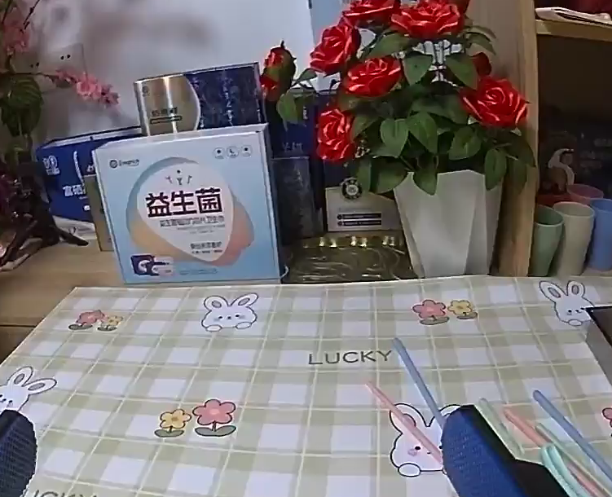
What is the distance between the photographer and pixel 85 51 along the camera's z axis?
0.950 metres

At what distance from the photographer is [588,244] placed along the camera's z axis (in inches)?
28.12

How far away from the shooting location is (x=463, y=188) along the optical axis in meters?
0.627

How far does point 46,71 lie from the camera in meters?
0.965

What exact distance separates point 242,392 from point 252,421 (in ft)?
0.158

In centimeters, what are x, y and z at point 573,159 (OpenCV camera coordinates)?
(48.4, -16.0, 80.0)

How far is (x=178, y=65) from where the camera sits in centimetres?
95.3

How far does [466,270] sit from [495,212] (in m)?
0.093

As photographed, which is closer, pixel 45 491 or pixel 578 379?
pixel 45 491

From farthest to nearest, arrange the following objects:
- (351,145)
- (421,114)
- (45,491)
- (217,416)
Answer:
(351,145) → (421,114) → (217,416) → (45,491)

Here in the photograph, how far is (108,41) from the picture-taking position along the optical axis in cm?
93.9

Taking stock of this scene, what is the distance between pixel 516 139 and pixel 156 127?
1.907 feet

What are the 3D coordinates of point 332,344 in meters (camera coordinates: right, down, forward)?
(0.031, 0.110, 0.575)

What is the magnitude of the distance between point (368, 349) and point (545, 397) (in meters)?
0.208

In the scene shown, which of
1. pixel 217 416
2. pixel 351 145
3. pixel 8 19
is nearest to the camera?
pixel 217 416

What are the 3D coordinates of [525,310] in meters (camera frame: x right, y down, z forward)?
(0.286, 0.077, 0.604)

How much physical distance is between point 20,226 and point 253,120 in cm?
58.7

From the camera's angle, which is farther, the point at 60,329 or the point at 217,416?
the point at 60,329

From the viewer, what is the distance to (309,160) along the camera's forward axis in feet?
2.855

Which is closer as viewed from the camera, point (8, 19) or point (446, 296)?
point (446, 296)

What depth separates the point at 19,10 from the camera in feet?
2.838

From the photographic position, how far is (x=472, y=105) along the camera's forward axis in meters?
0.526

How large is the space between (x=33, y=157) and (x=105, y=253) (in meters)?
0.276
